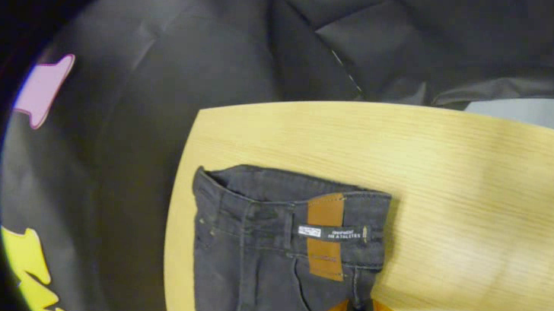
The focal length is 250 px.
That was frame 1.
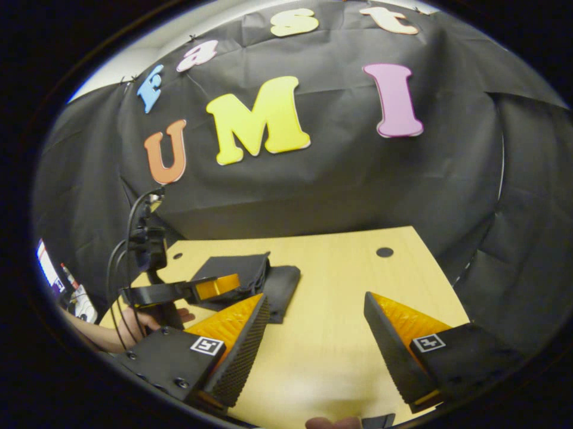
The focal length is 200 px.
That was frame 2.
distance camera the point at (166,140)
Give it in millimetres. roughly 537 millimeters
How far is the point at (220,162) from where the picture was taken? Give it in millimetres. roughly 566 millimeters
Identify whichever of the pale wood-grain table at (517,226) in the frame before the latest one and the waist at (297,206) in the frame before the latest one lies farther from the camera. the waist
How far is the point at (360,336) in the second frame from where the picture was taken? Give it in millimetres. roughly 284 millimeters
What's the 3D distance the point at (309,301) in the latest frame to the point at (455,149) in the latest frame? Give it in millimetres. roughly 654 millimeters
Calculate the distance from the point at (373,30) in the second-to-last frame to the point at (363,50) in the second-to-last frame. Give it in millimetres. roughly 91 millimeters
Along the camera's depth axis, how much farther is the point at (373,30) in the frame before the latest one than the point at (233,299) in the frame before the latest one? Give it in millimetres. roughly 331 millimeters
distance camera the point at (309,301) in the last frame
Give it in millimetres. roughly 409 millimeters
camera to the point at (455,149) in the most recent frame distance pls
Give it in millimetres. roughly 382 millimeters
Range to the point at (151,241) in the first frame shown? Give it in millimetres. roughly 523 millimeters
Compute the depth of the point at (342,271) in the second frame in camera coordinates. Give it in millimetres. roughly 478 millimeters
